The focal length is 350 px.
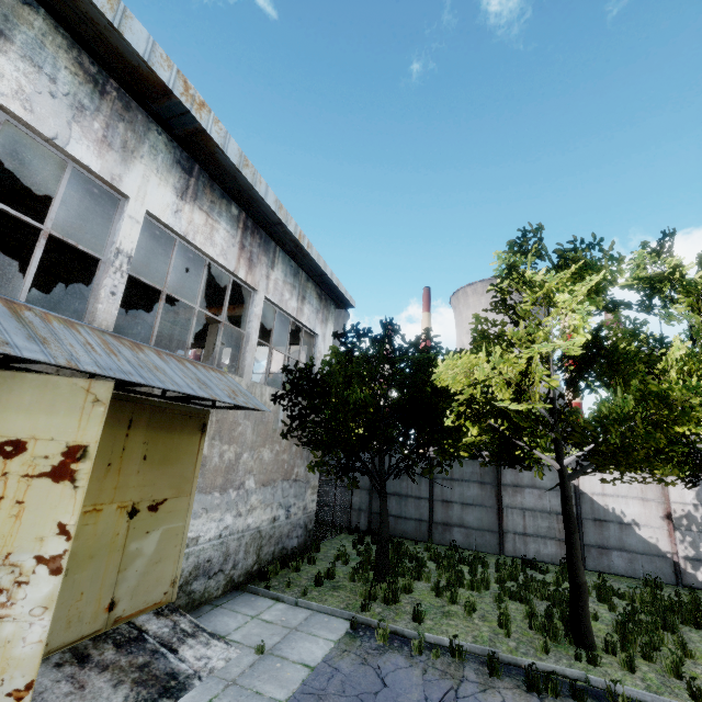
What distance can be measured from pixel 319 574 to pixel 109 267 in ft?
32.0

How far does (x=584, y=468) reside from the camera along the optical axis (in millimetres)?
8484

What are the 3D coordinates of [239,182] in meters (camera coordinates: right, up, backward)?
(-2.85, 4.31, -8.98)

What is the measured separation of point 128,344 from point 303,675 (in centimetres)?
643

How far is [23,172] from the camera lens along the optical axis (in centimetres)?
934

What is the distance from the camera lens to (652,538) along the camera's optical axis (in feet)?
42.9

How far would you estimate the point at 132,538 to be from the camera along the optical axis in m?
6.52

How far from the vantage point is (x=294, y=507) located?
1195 cm

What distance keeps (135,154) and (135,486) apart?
6374 millimetres

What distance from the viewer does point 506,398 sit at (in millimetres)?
8453

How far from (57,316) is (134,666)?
5606 millimetres

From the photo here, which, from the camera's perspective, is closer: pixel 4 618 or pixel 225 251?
pixel 4 618

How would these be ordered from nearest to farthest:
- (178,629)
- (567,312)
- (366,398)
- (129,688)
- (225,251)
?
(129,688) → (178,629) → (567,312) → (225,251) → (366,398)

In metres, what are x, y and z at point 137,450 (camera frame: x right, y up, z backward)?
(-4.05, -1.89, -6.67)

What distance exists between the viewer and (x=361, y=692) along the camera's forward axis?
566 centimetres

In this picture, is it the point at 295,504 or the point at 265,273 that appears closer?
the point at 265,273

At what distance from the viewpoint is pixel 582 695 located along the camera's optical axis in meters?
5.86

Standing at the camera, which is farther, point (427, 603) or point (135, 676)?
point (427, 603)

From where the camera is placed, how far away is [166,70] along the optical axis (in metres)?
6.65

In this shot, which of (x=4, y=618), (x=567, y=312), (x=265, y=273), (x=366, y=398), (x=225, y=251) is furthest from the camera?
(x=366, y=398)

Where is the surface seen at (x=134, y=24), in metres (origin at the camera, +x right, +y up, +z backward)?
(-3.74, 5.64, -6.06)

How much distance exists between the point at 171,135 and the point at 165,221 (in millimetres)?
2076

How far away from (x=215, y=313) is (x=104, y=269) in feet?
23.9
